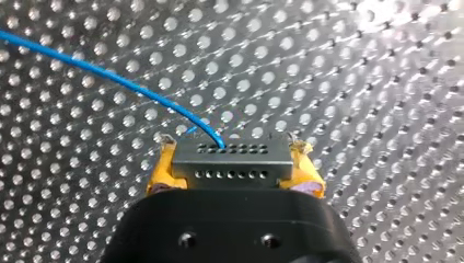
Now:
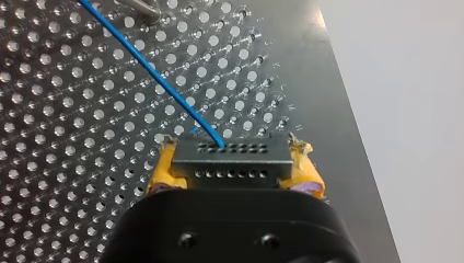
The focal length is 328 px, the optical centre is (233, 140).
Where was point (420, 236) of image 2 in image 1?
out of view
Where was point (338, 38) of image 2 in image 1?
out of view
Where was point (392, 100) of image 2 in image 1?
out of view
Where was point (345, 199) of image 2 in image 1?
out of view
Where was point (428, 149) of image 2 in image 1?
out of view
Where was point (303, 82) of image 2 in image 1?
out of view
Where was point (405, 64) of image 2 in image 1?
out of view
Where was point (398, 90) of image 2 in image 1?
out of view
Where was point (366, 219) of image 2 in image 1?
out of view
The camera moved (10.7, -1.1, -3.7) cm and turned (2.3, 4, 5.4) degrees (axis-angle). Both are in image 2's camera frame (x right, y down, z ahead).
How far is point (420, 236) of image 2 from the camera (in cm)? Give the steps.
Same point in image 1: out of view, so can't triangulate
Depth ≈ 39.0 cm
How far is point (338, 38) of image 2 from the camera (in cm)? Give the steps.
Same point in image 1: out of view, so can't triangulate
Depth ≈ 33.3 cm
